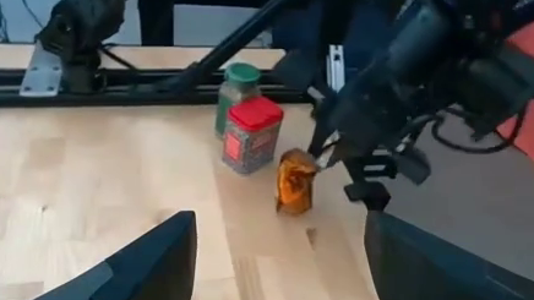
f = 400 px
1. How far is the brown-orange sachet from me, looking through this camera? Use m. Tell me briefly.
It's about 0.45 m away.
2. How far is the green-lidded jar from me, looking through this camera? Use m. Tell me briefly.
It's about 0.50 m away.
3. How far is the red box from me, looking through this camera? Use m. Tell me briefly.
It's about 0.48 m away.
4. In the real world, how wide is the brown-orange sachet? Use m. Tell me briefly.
Around 0.04 m across.
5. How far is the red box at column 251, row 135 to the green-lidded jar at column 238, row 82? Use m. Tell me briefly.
Somewhere around 0.07 m.
